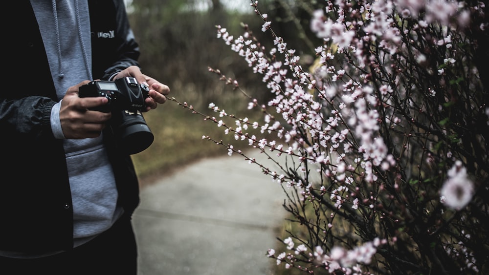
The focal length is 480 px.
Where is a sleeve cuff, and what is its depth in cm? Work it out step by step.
Position in the image: (56, 121)
Endpoints: (55, 104), (58, 138)
Apparent size = √((58 − 55)² + (138 − 104)²) = 34 px
Actual size ≈ 7.3 cm
Distance from the camera = focal length × actual size ÷ apparent size = 480 × 7.3 ÷ 34 = 103.1 cm
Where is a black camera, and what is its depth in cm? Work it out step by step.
Position in the image: (123, 110)
Endpoints: (105, 81), (145, 148)
Apparent size = √((145 − 105)² + (148 − 81)²) = 78 px
Actual size ≈ 17.5 cm
Distance from the camera = focal length × actual size ÷ apparent size = 480 × 17.5 ÷ 78 = 107.7 cm
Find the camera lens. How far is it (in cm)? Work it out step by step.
Position in the image: (132, 132)
Endpoints: (115, 112), (144, 149)
Apparent size = √((144 − 115)² + (149 − 112)²) = 47 px
Actual size ≈ 10.8 cm
Distance from the camera = focal length × actual size ÷ apparent size = 480 × 10.8 ÷ 47 = 110.3 cm
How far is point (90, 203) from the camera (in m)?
1.15
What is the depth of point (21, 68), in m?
1.07
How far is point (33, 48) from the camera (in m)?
1.08
